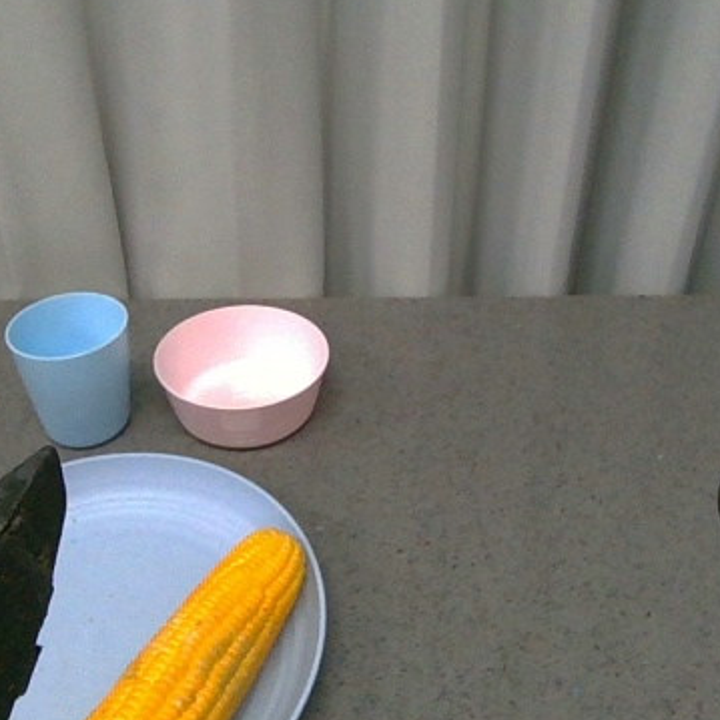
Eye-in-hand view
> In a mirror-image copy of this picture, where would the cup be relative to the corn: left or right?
right
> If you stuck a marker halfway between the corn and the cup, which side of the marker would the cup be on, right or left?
left
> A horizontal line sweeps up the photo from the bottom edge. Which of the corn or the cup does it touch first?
the corn
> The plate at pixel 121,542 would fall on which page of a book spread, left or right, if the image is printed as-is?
left
